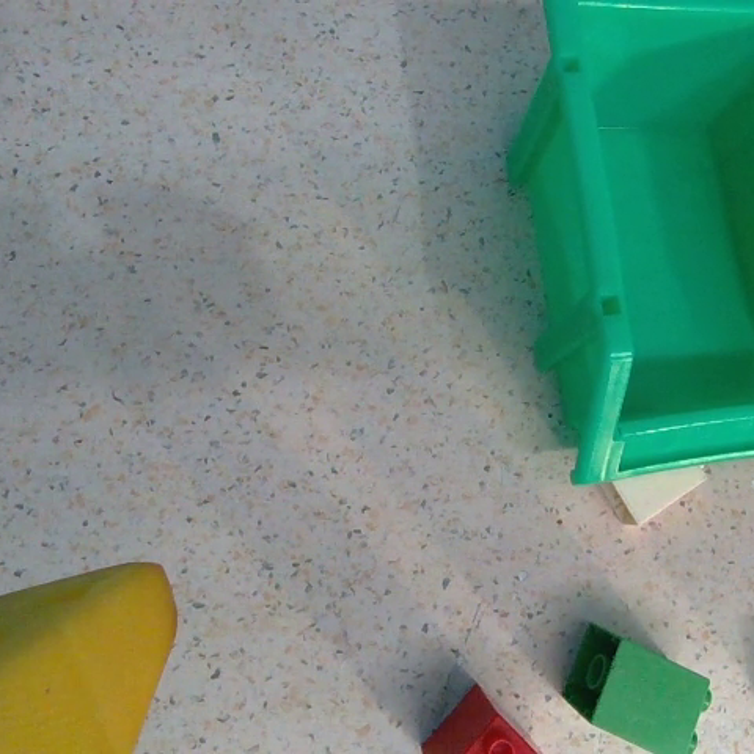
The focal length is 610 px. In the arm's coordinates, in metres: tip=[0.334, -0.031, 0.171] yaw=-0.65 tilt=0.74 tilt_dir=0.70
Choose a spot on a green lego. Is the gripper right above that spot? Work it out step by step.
Green lego: pixel (636, 691)
Spot straight below the gripper: (397, 555)
Gap right in the image ≈ 0.086 m
Gap up in the image ≈ -0.047 m
Image right, in the arm's axes = (cos(yaw), sin(yaw)) = (cos(-0.65), sin(-0.65)) = (0.796, -0.605)
Image up, in the arm's axes = (-sin(yaw), cos(yaw)) = (0.605, 0.796)
Move = gap right × image right + gap up × image up = 0.086 × (0.796, -0.605) + (-0.047) × (0.605, 0.796) = (0.040, -0.089) m
New position = tip + move = (0.334, -0.031) + (0.040, -0.089) = (0.374, -0.120) m
Length of the move = √(0.040² + (-0.089)²) = 0.098 m
Lined up (within 0.02 m)? 0.098 ≥ 0.02, so no
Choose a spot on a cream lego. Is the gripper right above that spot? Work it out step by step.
Cream lego: pixel (658, 495)
Spot straight below the gripper: (397, 555)
Gap right in the image ≈ 0.110 m
Gap up in the image ≈ 0.024 m
Image right, in the arm's axes = (cos(yaw), sin(yaw)) = (cos(-0.65), sin(-0.65)) = (0.796, -0.605)
Image up, in the arm's axes = (-sin(yaw), cos(yaw)) = (0.605, 0.796)
Move = gap right × image right + gap up × image up = 0.110 × (0.796, -0.605) + 0.024 × (0.605, 0.796) = (0.102, -0.047) m
New position = tip + move = (0.334, -0.031) + (0.102, -0.047) = (0.436, -0.078) m
Length of the move = √(0.102² + (-0.047)²) = 0.112 m
Lined up (within 0.02 m)? 0.112 ≥ 0.02, so no
